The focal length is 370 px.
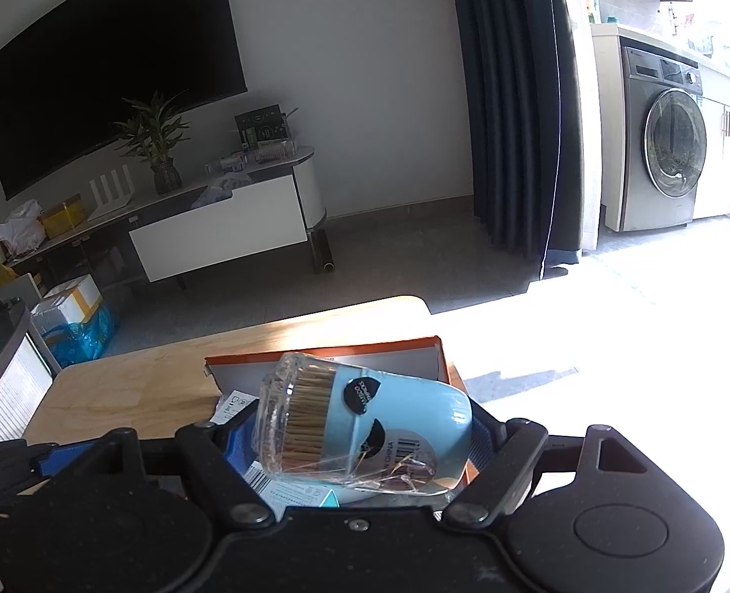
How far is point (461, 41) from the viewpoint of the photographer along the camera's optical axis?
46.85 inches

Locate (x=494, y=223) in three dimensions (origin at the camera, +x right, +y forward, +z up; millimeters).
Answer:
(477, 1312, 273)

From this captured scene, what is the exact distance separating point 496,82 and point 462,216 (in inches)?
26.53

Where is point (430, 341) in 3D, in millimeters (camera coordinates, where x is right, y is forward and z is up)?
(56, 318, -39)

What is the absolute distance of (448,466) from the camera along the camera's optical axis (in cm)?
10.4

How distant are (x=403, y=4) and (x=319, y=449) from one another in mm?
1617

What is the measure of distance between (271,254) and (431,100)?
946mm

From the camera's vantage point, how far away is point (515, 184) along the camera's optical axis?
1.159 metres

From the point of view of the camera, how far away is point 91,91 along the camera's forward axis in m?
1.069

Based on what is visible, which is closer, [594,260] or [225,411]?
[225,411]

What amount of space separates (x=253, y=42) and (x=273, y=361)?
140.4cm

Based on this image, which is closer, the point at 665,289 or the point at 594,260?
the point at 665,289

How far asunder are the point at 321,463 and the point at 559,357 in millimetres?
900

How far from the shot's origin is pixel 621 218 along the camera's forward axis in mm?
1281

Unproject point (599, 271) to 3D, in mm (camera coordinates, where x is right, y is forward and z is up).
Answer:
(814, 1121, 96)

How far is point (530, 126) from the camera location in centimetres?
98.5

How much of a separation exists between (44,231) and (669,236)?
9.123 feet

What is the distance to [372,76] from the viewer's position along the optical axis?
1.320 m

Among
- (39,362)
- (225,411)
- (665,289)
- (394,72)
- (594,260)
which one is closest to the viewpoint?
(225,411)

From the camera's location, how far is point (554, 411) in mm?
717

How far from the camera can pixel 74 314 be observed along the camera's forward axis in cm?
104.4

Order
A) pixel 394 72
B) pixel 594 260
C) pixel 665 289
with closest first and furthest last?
pixel 665 289
pixel 594 260
pixel 394 72
